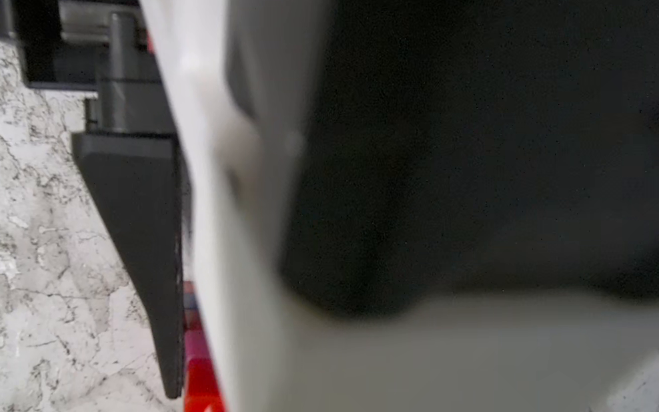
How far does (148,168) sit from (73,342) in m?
0.10

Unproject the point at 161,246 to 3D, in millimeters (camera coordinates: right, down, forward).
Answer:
(-36, 8, 91)

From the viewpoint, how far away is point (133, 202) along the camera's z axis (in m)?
0.09

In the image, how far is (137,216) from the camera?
0.09m

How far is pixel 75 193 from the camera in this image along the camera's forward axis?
0.477ft

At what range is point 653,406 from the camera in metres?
0.25

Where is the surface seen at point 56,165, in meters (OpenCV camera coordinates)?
(-0.093, -0.013, 0.143)

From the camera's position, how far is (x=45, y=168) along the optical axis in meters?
0.14

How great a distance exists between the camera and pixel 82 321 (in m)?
0.15

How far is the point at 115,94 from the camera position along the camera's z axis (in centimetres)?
8.0

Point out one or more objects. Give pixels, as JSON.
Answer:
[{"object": "blurred housing", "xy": [401, 399]}]

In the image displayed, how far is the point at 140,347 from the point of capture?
0.510 ft
